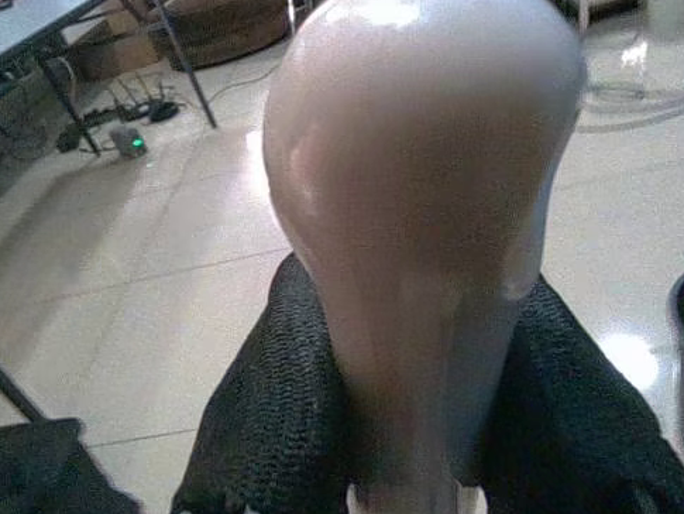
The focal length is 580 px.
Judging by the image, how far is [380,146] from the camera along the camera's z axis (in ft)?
0.221

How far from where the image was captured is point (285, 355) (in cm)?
6.6

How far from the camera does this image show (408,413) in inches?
2.49

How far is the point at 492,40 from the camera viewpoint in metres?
0.065

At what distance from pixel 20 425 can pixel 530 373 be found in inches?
39.10

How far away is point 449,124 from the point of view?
6.6 cm

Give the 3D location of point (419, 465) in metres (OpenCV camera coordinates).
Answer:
(0.009, 0.025, 0.070)

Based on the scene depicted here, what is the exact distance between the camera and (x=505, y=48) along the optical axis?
2.58 inches

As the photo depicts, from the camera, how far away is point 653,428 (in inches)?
2.63

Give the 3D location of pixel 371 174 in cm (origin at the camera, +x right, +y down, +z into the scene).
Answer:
(0.4, -1.0, 6.9)

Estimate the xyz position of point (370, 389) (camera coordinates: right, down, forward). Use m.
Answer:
(0.003, 0.014, 0.062)

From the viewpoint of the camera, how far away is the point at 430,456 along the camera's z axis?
0.069 meters

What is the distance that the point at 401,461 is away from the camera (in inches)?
2.74

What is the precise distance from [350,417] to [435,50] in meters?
0.043

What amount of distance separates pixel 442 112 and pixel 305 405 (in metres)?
0.036

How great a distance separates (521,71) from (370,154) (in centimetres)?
2.0

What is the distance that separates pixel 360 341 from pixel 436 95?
2.9 centimetres
